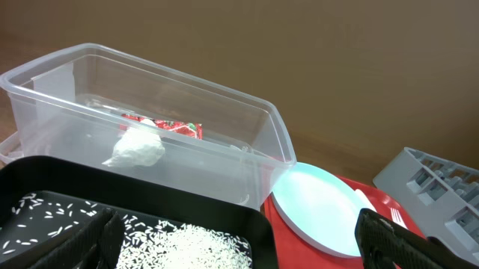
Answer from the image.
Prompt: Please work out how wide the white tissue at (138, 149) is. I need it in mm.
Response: about 53 mm

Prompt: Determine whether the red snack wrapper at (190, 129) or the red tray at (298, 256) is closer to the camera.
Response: the red tray

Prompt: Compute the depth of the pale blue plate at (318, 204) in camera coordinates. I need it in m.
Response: about 0.395 m

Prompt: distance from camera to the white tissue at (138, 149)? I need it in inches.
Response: about 10.1 in

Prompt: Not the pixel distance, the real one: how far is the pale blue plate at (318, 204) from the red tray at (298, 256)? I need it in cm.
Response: about 11.7 cm

